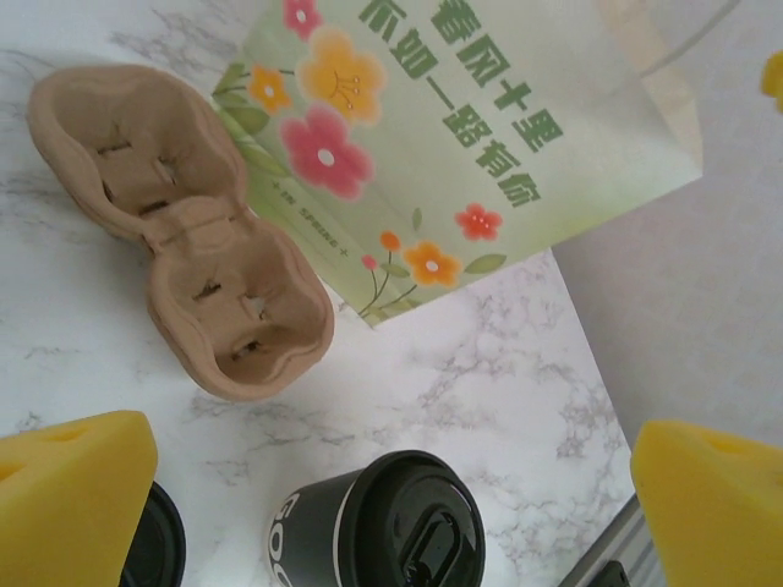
**Question:** Calculate the tool-frame translation, excluding approach, that aligns the gripper with the black lid near (165,541). Report lengths in centimeters.
**Answer:** 10.5 cm left, then 13.4 cm down

**Question:** I want to know how far the takeout coffee near (389,530) is from the camera. Report lengths in centimeters.
**Answer:** 21.3 cm

**Question:** Say the move that gets the fingers lined up with the takeout coffee near (389,530). Report lengths in centimeters.
**Answer:** 0.2 cm left, then 12.5 cm down

**Question:** In this wrist-cam shot, is the cup tray near (184,234) on the left or the right side of the fingers?
**Answer:** left

**Question:** Please estimate how far the cup tray near (184,234) lies ahead of the gripper tips along its pointing axis. Report lengths in centimeters.
**Answer:** 18.3 cm

**Question:** For this image, determine the depth of the black lid near (165,541). Report lengths in centimeters.
**Answer:** 21.7 cm

